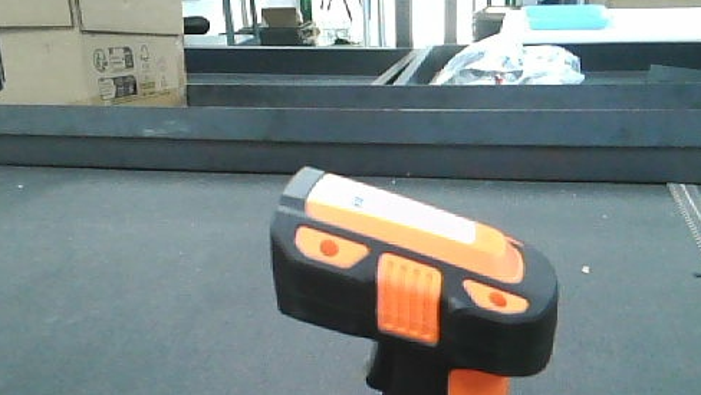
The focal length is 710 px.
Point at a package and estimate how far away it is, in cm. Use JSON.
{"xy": [33, 20], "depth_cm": 84.8}
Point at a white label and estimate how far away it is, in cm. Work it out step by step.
Position in the image: (333, 191)
Edge pixels: (314, 185), (475, 230)
Size in pixels = √((475 - 314)² + (230 - 185)²) = 167 px
Actual size ≈ 6.1 cm
Distance from the camera = focal length · actual size / size in pixels = 710 · 6.1 / 167 = 25.9 cm
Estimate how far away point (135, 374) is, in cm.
48.8
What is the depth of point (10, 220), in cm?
75.0
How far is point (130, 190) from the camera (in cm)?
82.2
